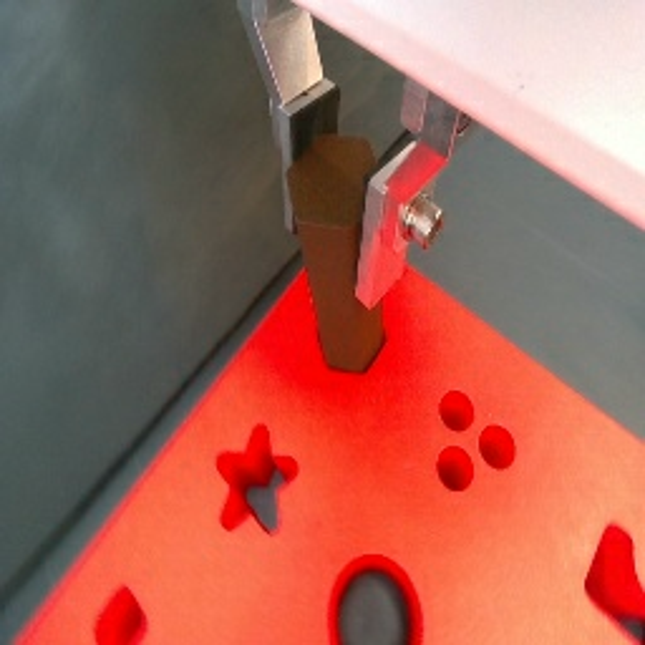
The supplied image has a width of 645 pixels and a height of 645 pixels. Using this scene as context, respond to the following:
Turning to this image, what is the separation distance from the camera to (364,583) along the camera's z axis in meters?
0.195

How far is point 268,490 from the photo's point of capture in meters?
0.215

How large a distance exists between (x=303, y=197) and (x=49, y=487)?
20.6 cm

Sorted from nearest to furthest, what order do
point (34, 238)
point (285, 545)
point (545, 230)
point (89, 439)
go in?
point (285, 545) < point (34, 238) < point (89, 439) < point (545, 230)

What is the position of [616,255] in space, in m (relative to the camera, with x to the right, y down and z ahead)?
(0.196, -0.034, 0.255)

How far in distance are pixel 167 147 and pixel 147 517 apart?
0.526ft

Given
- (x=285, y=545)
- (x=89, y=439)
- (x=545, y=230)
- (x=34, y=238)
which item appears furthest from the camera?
(x=545, y=230)

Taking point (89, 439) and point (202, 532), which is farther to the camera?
point (89, 439)

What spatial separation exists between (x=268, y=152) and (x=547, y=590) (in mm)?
236

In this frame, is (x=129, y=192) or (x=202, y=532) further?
(x=129, y=192)

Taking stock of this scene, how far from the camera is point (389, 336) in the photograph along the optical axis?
19.7cm

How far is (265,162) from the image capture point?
0.879 feet

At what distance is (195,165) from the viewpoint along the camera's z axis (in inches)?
9.75

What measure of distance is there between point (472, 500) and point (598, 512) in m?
0.048

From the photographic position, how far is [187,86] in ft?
0.795

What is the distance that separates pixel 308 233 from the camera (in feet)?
0.420

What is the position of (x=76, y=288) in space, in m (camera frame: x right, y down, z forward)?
(-0.136, -0.016, 0.224)

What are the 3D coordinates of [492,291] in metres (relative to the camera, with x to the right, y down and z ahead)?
(0.116, -0.017, 0.256)

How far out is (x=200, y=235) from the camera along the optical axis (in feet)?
0.830

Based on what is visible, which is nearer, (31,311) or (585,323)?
(31,311)

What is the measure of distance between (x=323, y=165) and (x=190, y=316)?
0.497ft

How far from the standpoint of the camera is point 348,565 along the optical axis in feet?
0.524

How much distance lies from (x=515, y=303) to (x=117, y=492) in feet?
0.859
